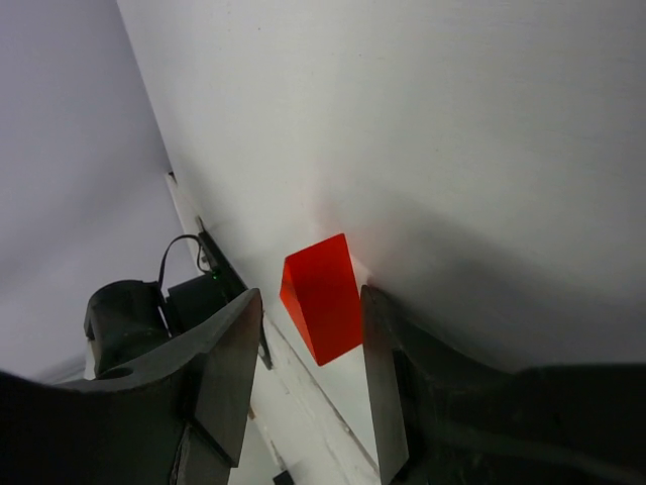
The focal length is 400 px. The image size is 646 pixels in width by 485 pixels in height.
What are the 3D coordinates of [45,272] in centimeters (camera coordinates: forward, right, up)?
(61.5, -43.5, -4.2)

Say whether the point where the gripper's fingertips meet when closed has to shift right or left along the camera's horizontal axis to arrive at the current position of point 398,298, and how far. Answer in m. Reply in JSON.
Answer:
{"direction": "right", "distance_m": 0.029}

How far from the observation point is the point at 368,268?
0.467 feet

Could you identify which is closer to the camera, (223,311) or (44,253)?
(223,311)

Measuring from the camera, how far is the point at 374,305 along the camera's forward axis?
122 millimetres

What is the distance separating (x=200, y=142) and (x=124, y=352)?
0.198 m

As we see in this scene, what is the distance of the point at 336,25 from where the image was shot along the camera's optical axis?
106 mm

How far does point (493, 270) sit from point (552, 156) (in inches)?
1.19

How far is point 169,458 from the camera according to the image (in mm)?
65

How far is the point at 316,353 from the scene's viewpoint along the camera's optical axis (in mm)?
154

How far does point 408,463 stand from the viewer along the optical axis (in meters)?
0.073

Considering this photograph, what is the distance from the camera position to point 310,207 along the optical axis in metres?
0.170

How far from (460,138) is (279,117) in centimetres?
9.9

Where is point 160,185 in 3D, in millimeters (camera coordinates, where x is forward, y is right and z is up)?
(638, -263, 96)

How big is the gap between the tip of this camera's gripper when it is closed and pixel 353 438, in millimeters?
141

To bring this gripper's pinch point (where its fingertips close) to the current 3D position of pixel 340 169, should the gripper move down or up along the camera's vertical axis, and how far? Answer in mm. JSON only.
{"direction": "up", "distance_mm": 45}

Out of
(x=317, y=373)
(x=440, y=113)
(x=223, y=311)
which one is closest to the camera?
(x=440, y=113)

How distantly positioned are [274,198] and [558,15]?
0.165 m

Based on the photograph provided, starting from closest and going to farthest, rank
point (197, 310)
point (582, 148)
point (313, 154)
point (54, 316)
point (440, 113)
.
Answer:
point (582, 148), point (440, 113), point (313, 154), point (197, 310), point (54, 316)

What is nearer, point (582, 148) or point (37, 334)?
point (582, 148)

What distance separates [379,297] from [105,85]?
56.3 centimetres

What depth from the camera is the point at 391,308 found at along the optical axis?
119 millimetres

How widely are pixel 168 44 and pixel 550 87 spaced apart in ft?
1.042

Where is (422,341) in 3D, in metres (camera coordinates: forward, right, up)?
(0.093, 0.023, -0.022)

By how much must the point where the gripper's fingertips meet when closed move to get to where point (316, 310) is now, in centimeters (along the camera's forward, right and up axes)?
(0.1, 0.2, -0.5)

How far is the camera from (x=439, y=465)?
61mm

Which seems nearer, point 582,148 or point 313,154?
point 582,148
